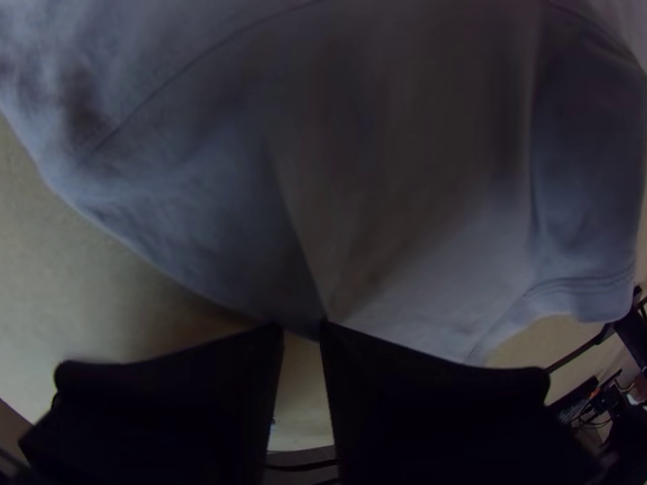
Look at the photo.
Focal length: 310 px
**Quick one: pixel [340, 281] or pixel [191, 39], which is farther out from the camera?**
Pixel [340, 281]

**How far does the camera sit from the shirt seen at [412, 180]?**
9 cm

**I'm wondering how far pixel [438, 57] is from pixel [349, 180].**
5 cm

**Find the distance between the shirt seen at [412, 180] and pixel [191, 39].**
8 cm

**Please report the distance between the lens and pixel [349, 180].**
9 cm

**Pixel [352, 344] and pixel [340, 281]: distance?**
4 cm

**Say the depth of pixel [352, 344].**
7 cm

